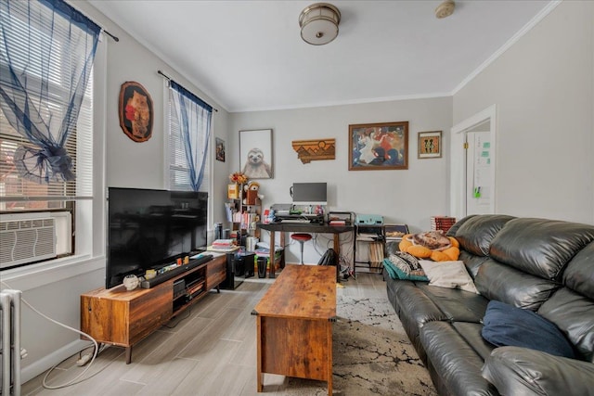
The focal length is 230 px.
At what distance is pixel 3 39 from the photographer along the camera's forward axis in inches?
53.1

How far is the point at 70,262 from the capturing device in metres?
1.72

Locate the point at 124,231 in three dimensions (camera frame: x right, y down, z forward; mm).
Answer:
(-1339, 260, 1791)

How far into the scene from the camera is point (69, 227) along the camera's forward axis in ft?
5.92

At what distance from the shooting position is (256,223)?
3.85 m

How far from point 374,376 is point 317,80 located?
10.5 feet

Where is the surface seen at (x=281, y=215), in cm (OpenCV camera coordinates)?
(-24, 28, 364)

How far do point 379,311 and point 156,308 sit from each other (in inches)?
82.2

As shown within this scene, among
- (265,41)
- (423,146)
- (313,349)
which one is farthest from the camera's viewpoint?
(423,146)

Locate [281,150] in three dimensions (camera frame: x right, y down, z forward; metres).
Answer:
(-0.27, -0.83, 4.04)

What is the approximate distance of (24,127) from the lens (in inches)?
56.1

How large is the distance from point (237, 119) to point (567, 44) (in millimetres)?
3994

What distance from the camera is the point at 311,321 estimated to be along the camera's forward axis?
1.37m

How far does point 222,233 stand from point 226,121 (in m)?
2.03

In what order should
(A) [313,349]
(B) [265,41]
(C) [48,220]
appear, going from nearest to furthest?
(A) [313,349]
(C) [48,220]
(B) [265,41]

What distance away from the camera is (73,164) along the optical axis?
1.81 m

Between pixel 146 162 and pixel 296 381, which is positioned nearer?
pixel 296 381

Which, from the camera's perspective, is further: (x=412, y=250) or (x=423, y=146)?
(x=423, y=146)

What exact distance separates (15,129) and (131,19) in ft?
4.45

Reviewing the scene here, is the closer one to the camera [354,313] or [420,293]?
[420,293]

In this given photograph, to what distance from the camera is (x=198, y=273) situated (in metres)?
2.53

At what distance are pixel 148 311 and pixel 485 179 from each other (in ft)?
13.9

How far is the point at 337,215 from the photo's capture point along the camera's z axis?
3791mm
